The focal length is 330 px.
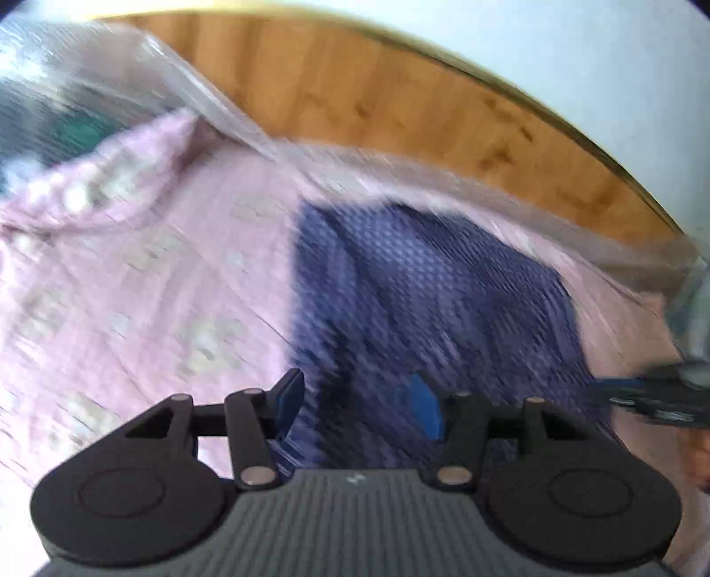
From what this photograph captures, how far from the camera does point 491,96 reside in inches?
14.41

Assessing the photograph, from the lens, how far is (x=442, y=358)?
0.269 metres

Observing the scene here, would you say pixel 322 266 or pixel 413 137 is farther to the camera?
pixel 413 137

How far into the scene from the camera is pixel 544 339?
0.334 m

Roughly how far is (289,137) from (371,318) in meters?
0.295

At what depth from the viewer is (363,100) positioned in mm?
380

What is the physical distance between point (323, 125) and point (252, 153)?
102 mm

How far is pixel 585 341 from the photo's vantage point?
14.31 inches

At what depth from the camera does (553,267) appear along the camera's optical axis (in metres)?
0.440

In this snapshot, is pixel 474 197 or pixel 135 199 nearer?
pixel 135 199

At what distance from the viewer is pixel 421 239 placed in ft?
1.144

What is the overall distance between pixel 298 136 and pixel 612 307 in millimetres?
576

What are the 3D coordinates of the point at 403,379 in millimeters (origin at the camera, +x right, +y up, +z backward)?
(33, -60, -242)

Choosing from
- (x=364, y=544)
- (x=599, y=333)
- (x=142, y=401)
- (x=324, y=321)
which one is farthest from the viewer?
(x=599, y=333)

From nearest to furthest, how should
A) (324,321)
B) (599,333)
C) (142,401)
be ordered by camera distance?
(142,401)
(324,321)
(599,333)

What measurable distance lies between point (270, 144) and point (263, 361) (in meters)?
0.307

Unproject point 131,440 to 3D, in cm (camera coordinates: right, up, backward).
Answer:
(-5.5, -3.4, -6.0)

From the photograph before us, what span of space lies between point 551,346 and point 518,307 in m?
0.061

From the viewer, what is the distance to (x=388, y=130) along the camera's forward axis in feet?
1.348

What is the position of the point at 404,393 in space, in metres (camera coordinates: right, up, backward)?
(0.032, -0.068, -0.233)

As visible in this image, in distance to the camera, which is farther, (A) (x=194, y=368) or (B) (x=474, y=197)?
(B) (x=474, y=197)

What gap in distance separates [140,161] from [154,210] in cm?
6.5

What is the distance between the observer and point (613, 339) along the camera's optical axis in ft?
1.299
